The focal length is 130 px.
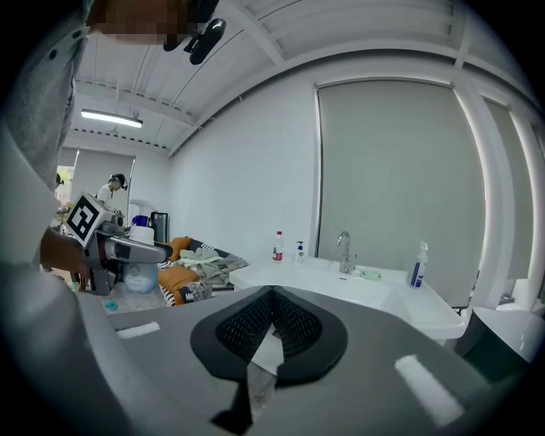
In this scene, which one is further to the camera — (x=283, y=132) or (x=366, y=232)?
(x=283, y=132)

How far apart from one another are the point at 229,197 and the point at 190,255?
0.776 metres

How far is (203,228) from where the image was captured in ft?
5.571

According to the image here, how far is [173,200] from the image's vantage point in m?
2.605

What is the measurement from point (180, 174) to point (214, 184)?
5.174ft

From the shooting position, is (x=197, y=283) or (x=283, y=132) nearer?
(x=197, y=283)

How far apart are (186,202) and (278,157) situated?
6.506 ft

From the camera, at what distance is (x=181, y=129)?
214.8 cm

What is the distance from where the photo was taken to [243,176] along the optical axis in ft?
4.184

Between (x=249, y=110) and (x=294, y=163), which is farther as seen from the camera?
(x=249, y=110)

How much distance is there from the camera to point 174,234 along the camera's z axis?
2.517 metres

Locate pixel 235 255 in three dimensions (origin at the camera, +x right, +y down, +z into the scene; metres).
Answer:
(-0.396, 0.381, 1.312)

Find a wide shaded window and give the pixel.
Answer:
[392,170]

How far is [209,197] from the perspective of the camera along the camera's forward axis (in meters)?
1.633

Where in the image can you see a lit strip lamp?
(111, 118)

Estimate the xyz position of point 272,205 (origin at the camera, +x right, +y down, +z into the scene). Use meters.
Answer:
(-0.006, -0.122, 1.073)

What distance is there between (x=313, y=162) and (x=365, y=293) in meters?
0.881

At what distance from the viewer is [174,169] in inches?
109.22

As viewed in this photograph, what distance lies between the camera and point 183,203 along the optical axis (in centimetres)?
219.5
